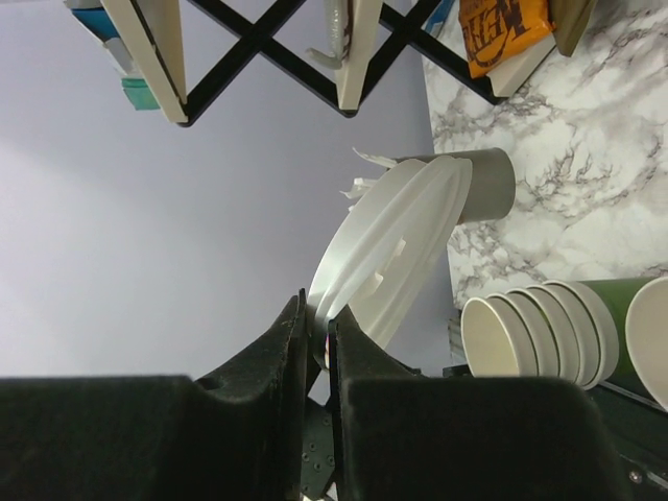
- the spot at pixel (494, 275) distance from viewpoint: 0.66 m
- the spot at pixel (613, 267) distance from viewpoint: 0.41 m
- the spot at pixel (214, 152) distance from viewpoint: 0.81 m
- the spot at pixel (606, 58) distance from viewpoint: 0.38 m
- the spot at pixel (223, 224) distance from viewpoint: 0.81 m
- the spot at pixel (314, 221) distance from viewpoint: 0.83 m
